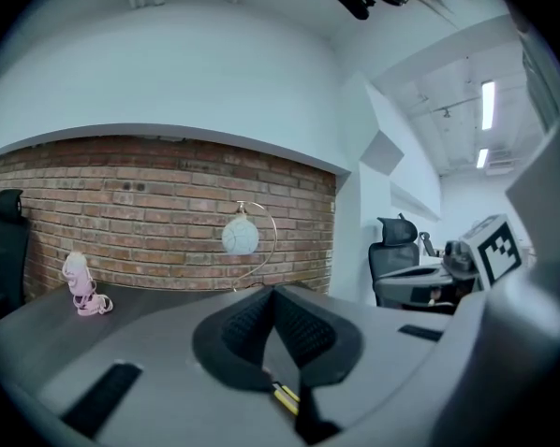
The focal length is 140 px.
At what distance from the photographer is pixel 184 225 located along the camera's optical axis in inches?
20.62

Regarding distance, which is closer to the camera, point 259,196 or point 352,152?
point 259,196

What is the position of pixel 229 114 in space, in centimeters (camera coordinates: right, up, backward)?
(-19.9, 43.8, -45.9)

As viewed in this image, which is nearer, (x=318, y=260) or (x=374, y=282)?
(x=374, y=282)

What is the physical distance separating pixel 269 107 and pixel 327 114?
39.4 centimetres

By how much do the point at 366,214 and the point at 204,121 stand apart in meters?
0.920

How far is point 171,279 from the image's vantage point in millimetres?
498

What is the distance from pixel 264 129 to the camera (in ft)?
1.729

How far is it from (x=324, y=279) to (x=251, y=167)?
31.58 inches

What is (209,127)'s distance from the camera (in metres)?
0.429

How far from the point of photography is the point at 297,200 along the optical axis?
769 mm

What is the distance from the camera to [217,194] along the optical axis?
1.916 feet

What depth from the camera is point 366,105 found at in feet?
2.015

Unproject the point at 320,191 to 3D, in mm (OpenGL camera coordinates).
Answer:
(253, 199, -845)

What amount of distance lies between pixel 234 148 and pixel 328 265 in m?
0.875

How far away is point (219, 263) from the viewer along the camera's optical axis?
1.946ft

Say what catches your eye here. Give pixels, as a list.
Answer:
- yellow knife (285,399)

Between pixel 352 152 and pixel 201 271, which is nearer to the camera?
pixel 201 271
